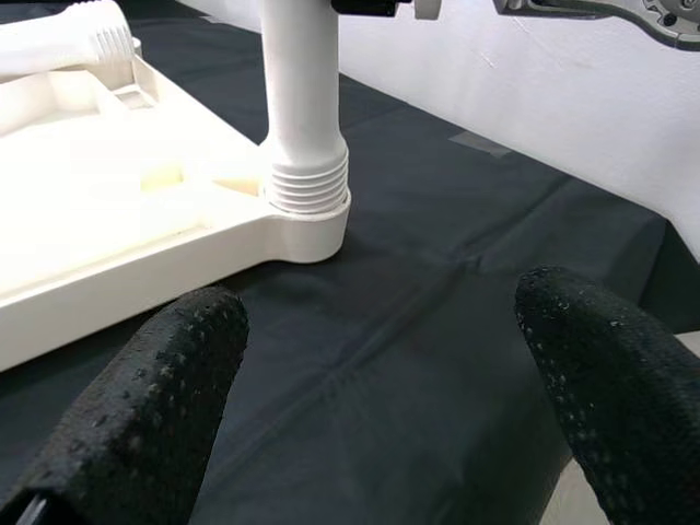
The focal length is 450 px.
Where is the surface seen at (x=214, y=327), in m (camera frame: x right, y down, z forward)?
(-0.024, 0.013, 0.083)

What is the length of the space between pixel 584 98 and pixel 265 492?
0.410 metres

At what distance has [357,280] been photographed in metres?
0.259

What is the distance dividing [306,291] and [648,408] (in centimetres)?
19.5

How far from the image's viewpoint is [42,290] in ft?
0.587

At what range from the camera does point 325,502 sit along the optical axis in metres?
0.161

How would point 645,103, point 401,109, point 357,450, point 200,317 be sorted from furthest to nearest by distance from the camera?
1. point 401,109
2. point 645,103
3. point 357,450
4. point 200,317

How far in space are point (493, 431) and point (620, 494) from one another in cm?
14.4

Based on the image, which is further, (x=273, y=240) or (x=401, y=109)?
(x=401, y=109)

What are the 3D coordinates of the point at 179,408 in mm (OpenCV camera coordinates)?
(-25, 23, 68)

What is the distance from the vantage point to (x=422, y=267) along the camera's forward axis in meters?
0.278

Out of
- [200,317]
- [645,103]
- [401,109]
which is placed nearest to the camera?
[200,317]

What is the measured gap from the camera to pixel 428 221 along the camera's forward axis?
322 millimetres

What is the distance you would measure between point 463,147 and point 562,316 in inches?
14.80

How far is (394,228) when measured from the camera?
0.309 meters

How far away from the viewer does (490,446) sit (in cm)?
19.6

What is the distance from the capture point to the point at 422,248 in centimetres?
29.4

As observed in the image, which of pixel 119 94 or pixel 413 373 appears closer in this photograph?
pixel 413 373

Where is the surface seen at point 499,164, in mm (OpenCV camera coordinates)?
(142, -84, 412)

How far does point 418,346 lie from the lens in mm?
228

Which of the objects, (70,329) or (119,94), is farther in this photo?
(119,94)

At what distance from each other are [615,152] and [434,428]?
1.093 ft

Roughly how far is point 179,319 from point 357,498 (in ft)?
0.401
